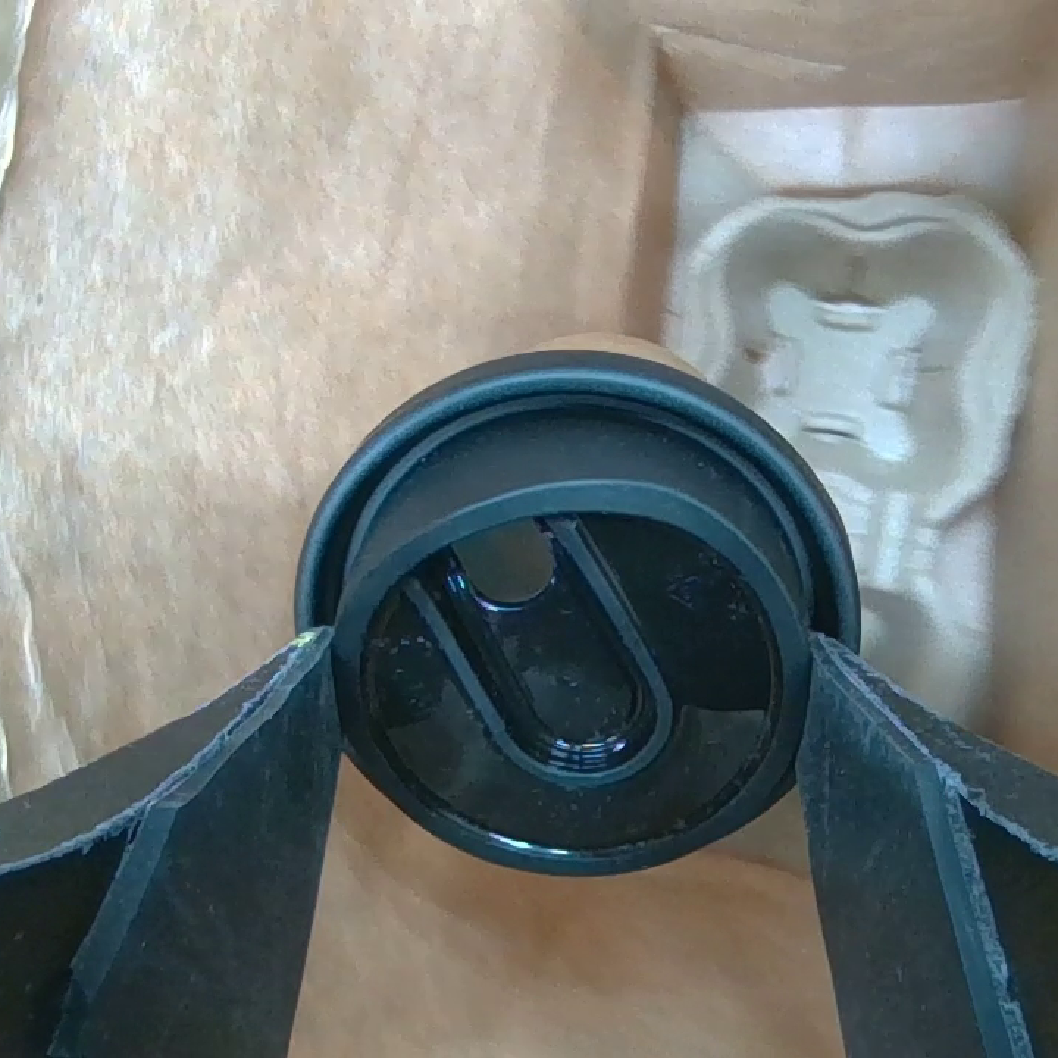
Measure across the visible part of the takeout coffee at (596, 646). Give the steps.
Physical size: about 7.9 cm
Edge pixels: (488, 363), (677, 857)
Size in the image = sqrt((677 - 488)^2 + (857 - 363)^2) = 529 px
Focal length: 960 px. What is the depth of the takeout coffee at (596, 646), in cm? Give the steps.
Distance = focal length * physical size / size in the image = 960 * 7.9 / 529 = 14.3 cm
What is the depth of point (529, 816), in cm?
14.4
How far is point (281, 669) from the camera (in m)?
0.121
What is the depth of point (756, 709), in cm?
13.8
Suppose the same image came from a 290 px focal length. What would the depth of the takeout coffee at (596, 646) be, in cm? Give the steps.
Distance = focal length * physical size / size in the image = 290 * 7.9 / 529 = 4.3 cm
